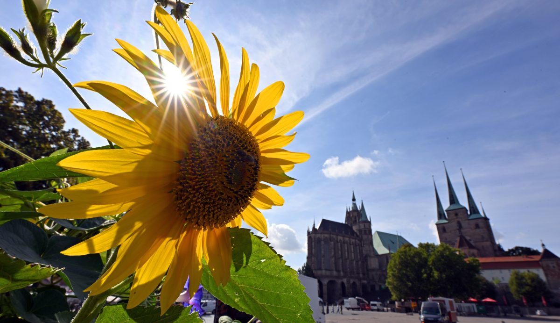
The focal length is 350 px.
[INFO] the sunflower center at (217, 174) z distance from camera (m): 0.288
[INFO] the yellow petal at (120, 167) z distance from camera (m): 0.279
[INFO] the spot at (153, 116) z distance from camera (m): 0.281
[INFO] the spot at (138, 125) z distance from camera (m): 0.280
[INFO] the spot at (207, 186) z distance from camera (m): 0.288
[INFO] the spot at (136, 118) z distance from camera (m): 0.279
